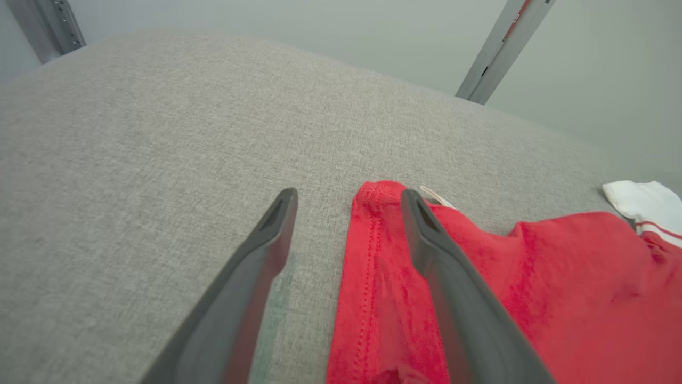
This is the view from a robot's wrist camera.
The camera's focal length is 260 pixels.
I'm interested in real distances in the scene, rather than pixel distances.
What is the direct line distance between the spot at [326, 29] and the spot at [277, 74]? About 364 millimeters.
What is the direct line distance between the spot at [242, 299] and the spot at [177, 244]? About 83 millimeters.
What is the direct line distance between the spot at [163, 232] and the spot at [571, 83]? About 745 millimeters.
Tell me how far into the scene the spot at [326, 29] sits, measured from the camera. About 545 millimeters.
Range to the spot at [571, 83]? About 535 millimeters.
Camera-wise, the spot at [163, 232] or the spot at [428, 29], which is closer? The spot at [163, 232].
